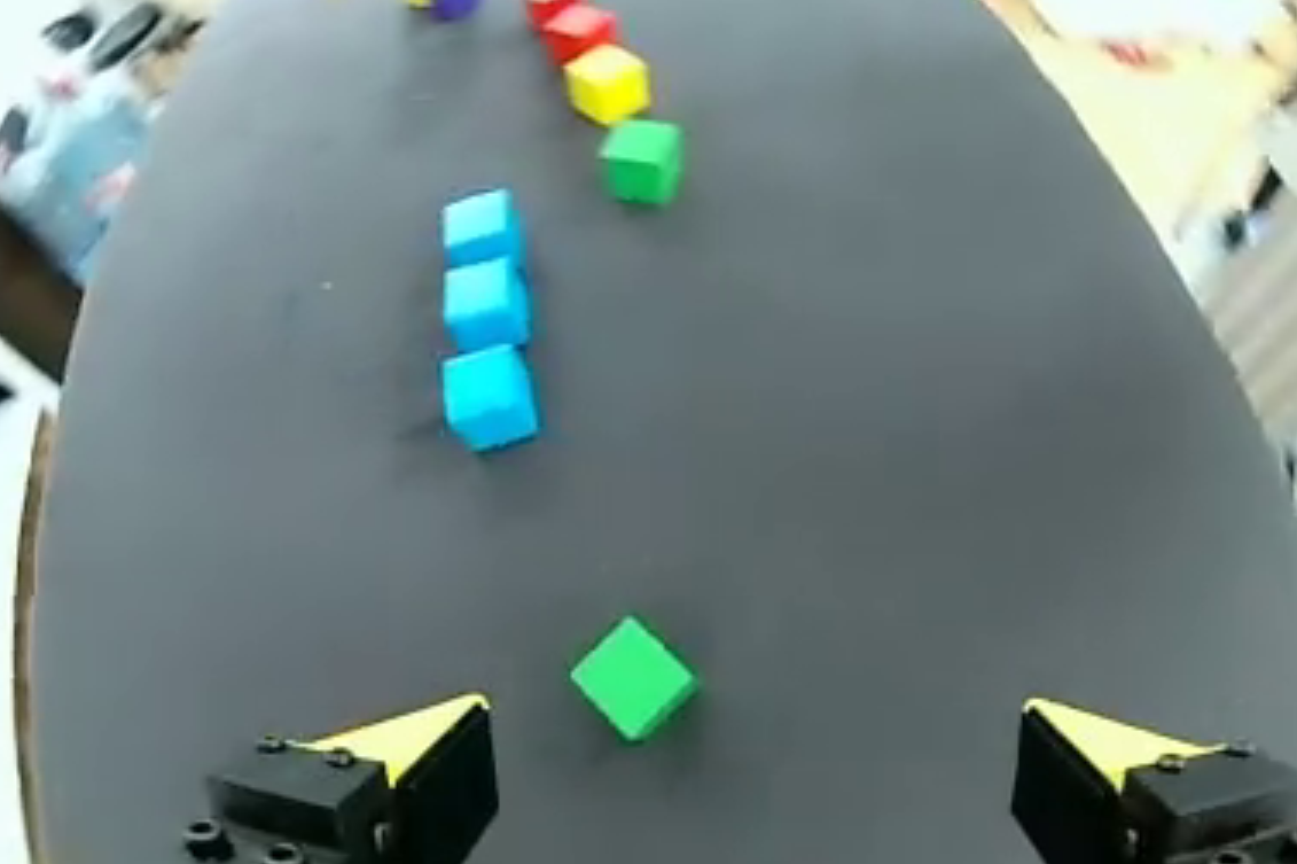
1. Do you think the green cube @ (631, 672) is narrow enough for the gripper fingers if they open to 2 cm?
Nope
2. To get the green cube @ (631, 672) onto the blue cube @ (486, 387), is the required image direction down or up?
up
3. If the robot picked up the green cube @ (631, 672) and set it down at the yellow cube @ (607, 84), would the object move farther from the camera or closer to the camera?
farther
4. Image-space vertical direction of the yellow cube @ (607, 84) relative to the green cube @ (631, 672): up or down?
up
